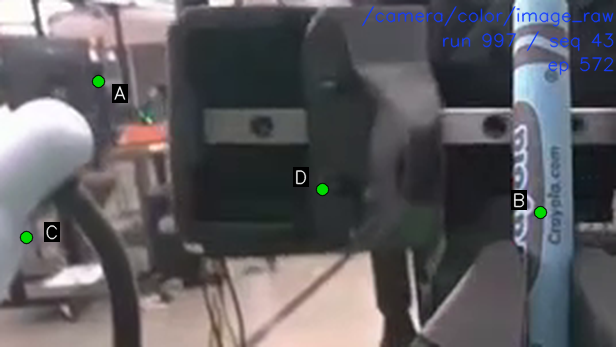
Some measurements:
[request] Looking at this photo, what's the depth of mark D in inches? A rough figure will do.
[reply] 7in
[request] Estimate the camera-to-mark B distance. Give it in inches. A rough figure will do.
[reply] 4in
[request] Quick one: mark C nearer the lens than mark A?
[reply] yes
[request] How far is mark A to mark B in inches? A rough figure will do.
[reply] 184in
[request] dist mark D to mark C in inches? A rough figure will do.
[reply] 18in
